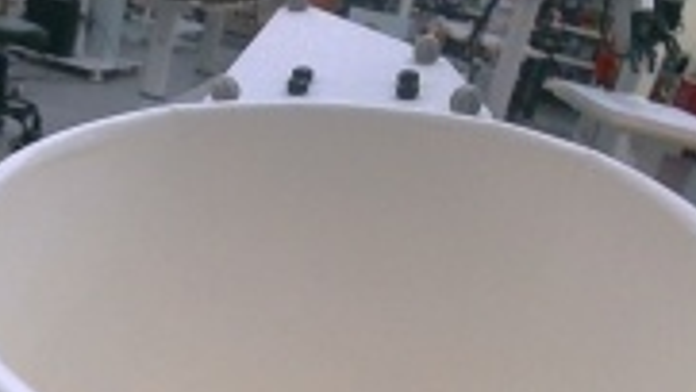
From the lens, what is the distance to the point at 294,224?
0.346 ft

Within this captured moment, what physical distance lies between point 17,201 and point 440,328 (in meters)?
0.052

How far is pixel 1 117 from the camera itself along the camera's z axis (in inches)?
125.29

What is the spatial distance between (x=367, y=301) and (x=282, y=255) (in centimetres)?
1.2

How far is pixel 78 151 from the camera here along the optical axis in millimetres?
89

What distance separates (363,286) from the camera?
10.7 cm

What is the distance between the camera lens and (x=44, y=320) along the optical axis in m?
0.083

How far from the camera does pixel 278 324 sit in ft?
0.350

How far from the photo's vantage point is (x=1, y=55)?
3.192m

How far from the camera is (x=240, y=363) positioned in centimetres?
10.4

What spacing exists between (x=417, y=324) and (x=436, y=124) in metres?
0.025

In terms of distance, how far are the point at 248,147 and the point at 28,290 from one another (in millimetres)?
33

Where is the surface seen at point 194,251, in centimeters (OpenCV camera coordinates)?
(-1.9, 0.7, 9.9)

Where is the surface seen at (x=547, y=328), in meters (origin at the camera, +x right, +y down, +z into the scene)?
(0.022, 0.015, 0.095)

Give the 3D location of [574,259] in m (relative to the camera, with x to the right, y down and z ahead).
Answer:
(0.024, 0.007, 0.095)

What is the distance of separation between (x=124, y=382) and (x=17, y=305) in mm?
19

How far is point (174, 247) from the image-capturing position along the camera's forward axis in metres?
0.097
